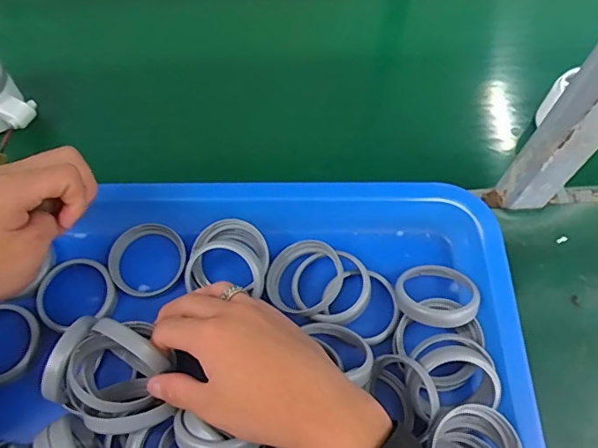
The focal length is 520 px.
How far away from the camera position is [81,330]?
33.1 centimetres

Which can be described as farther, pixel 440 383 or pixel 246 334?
pixel 440 383

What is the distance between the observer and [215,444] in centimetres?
29.4

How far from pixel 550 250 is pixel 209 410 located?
0.995 feet

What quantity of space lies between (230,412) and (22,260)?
5.82 inches

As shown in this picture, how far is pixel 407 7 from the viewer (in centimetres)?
78.8

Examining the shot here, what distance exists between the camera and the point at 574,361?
0.39 m

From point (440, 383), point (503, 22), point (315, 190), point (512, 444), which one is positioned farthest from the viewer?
point (503, 22)

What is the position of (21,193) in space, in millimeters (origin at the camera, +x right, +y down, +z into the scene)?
(-158, -17, 289)

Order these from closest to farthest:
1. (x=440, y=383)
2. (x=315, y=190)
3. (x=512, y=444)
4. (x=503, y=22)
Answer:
1. (x=512, y=444)
2. (x=440, y=383)
3. (x=315, y=190)
4. (x=503, y=22)

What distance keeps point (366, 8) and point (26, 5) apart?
494 millimetres

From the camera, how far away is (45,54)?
2.771 ft

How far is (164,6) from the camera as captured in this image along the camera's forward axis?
81.8cm

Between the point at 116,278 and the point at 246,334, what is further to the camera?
the point at 116,278

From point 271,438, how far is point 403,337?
0.15 m

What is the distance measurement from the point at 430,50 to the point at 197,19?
0.39 metres

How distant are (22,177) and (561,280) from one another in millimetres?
391

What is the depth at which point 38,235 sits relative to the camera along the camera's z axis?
30.2 centimetres

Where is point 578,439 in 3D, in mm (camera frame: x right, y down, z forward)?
(194, 151, 370)

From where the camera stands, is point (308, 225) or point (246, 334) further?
point (308, 225)

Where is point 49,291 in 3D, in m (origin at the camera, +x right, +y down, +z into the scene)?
(-0.191, 0.052, 0.391)

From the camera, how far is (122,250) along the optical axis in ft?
1.33

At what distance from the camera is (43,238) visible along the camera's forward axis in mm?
306
